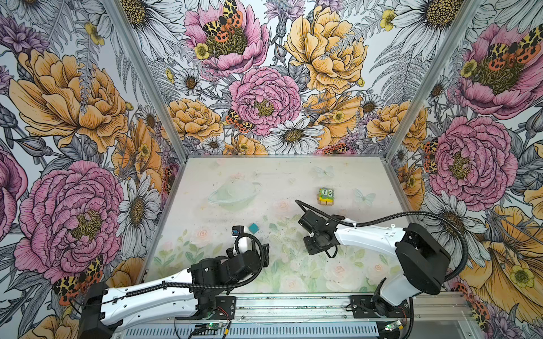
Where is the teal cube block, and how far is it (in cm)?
(253, 228), 93.4 cm
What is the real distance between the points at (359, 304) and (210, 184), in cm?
83.9
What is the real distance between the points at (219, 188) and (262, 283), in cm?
50.8
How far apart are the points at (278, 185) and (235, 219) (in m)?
0.283
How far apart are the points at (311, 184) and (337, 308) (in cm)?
55.6
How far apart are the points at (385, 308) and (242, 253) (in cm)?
47.2
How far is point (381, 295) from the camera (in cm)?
64.2
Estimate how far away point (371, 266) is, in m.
0.849
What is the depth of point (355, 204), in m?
1.036
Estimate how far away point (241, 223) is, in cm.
96.7
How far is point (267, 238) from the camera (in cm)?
92.3
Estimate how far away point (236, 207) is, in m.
1.021
